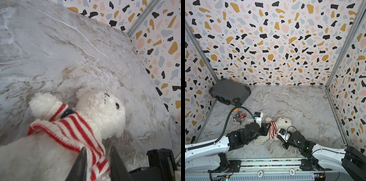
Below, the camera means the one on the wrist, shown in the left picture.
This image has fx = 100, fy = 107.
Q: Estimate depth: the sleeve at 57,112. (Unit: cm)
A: The sleeve at 57,112 sits about 19.5 centimetres away.
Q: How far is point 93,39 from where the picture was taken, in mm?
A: That's 478 millimetres.
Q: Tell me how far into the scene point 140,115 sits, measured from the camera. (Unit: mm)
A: It's roughly 392 millimetres from the lens.
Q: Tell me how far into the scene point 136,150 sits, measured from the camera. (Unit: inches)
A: The depth is 12.2 inches.
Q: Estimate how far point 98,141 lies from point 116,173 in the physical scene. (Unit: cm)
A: Roughly 12.8 centimetres.
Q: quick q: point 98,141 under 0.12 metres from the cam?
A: No
